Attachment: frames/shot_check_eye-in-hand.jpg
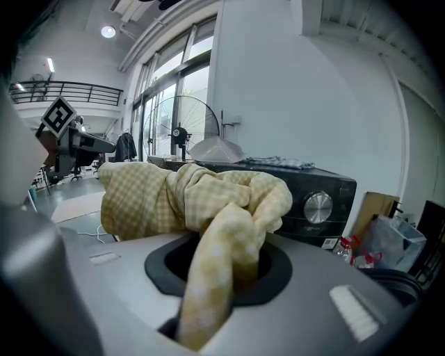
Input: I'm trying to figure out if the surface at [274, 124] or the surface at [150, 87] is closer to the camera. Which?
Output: The surface at [274, 124] is closer.
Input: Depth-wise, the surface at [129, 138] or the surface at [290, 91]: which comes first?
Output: The surface at [290, 91] is closest.
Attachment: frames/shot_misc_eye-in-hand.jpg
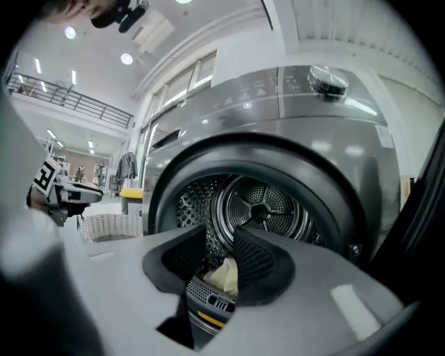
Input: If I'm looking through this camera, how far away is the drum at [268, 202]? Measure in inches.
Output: Roughly 20.3 in from the viewpoint.
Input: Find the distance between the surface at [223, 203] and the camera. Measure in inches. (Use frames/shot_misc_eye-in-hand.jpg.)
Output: Approximately 24.5 in.
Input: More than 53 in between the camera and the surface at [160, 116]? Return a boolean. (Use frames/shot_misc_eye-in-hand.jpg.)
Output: true
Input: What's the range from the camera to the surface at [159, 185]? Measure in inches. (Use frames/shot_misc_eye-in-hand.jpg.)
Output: The surface at [159, 185] sits about 9.5 in away.
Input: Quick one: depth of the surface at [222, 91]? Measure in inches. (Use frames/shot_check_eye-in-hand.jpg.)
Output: I'd say 38.3 in.
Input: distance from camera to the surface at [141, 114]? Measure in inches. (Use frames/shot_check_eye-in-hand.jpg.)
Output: Around 94.0 in.
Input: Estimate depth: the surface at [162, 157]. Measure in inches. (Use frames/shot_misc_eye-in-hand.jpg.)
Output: Roughly 10.3 in.
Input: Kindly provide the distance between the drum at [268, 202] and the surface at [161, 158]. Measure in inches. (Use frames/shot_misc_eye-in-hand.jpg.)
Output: That's roughly 20.4 in.
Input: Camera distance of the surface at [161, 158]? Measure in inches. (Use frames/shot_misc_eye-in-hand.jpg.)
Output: 10.3 in.
